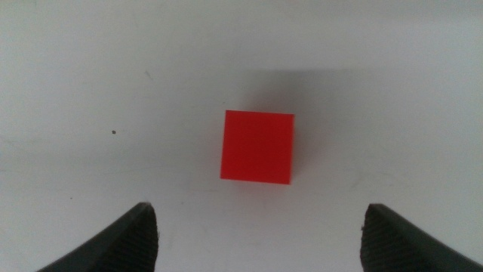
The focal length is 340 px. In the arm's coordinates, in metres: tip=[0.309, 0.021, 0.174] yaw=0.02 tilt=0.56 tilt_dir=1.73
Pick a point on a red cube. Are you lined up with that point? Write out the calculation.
Red cube: pixel (259, 131)
Where the gripper would land: (266, 217)
Error right in the picture ≈ -0.003 m
Error up in the picture ≈ 0.059 m
Picture right, in the arm's axes = (cos(yaw), sin(yaw)) = (cos(0.02), sin(0.02)) = (1.000, 0.020)
Picture up, in the arm's axes = (-sin(yaw), cos(yaw)) = (-0.020, 1.000)
Move = error right × picture right + error up × picture up = -0.003 × (1.000, 0.020) + 0.059 × (-0.020, 1.000) = (-0.004, 0.059) m
New position = tip + move = (0.309, 0.021) + (-0.004, 0.059) = (0.305, 0.080) m
Distance to move = √((-0.004)² + 0.059²) = 0.059 m
Lined up (within 0.02 m)? 0.059 ≥ 0.02, so no
